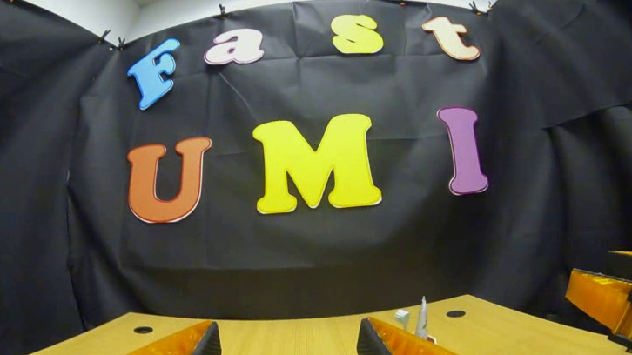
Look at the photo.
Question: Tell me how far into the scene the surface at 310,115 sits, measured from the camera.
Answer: 64.1 centimetres

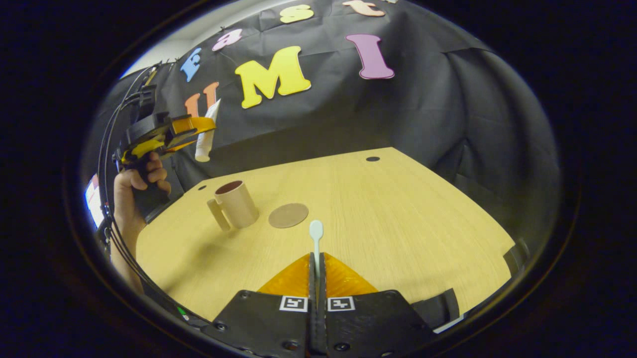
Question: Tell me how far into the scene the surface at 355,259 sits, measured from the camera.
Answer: 17.9 centimetres

